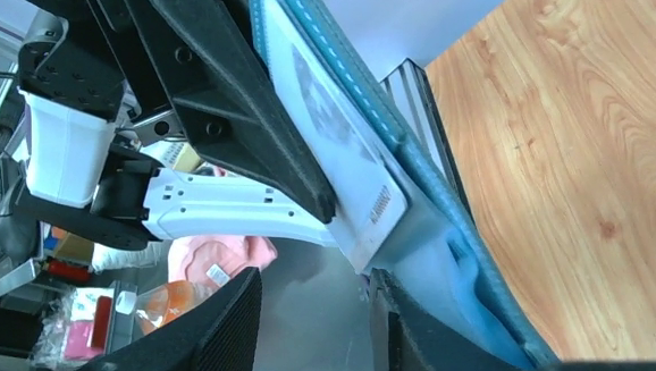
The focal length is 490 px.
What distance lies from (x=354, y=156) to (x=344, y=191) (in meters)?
0.023

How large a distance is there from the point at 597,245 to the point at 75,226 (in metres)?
0.483

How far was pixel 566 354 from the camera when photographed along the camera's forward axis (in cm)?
39.5

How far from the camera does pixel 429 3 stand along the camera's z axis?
66.4 cm

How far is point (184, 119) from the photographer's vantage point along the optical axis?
185 mm

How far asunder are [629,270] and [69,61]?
0.427 m

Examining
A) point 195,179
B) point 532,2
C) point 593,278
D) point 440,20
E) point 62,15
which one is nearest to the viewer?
point 62,15

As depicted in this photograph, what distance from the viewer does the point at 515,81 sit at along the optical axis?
0.557m

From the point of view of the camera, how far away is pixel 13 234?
0.535 meters

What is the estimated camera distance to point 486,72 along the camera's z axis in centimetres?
59.9

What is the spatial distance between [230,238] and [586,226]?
0.511m

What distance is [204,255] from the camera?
79.1 centimetres

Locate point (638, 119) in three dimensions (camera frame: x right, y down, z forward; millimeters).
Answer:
(275, -58, 430)

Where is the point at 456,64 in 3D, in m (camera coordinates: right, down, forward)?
(0.168, -0.158, 0.645)

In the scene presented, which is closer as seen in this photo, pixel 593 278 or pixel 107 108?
pixel 107 108

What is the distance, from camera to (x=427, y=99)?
68.0 centimetres

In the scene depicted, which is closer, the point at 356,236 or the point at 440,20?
the point at 356,236

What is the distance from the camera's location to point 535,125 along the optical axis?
20.19 inches

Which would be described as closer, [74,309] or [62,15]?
[62,15]

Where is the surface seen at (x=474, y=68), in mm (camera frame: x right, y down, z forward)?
(183, -145, 615)

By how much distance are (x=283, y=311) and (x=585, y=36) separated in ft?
1.718

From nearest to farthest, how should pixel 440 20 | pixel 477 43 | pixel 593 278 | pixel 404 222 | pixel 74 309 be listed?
pixel 404 222 < pixel 593 278 < pixel 477 43 < pixel 440 20 < pixel 74 309

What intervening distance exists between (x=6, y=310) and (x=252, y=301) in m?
4.981
